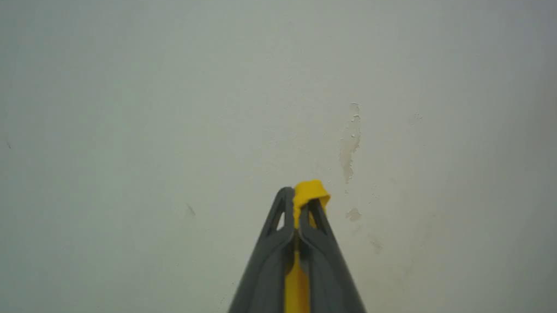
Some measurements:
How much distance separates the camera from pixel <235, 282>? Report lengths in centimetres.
about 30.3 centimetres
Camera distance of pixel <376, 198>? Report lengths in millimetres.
about 315 millimetres
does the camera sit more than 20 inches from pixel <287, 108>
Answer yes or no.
no
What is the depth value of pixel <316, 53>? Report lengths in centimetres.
about 32.0 centimetres
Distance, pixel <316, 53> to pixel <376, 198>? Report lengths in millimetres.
about 189 millimetres
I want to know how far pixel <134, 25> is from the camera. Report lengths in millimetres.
about 312 millimetres
